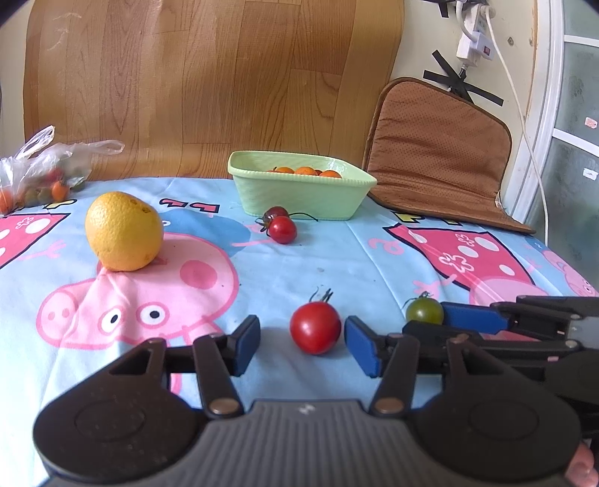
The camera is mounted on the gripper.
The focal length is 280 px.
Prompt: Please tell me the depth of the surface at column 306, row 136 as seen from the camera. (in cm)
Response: 46.7 centimeters

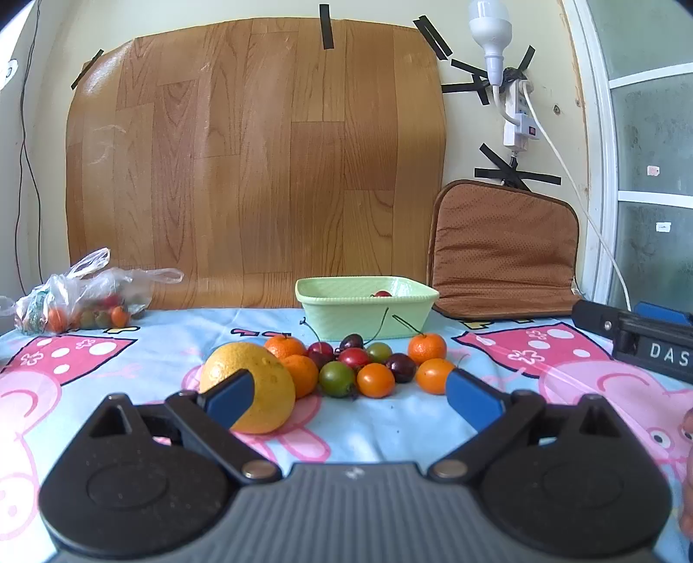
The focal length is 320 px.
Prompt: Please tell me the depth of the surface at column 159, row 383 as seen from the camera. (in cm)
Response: 25.3 centimeters

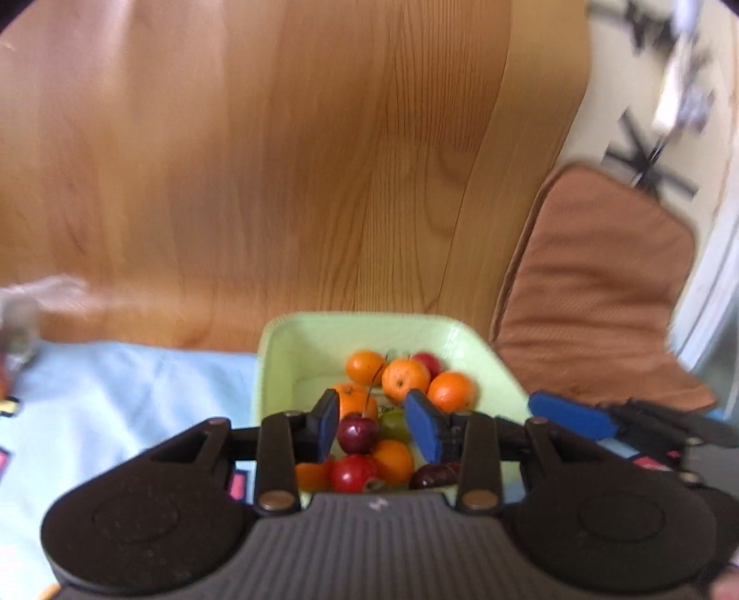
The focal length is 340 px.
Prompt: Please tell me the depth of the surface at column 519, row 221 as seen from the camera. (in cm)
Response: 32.3 centimeters

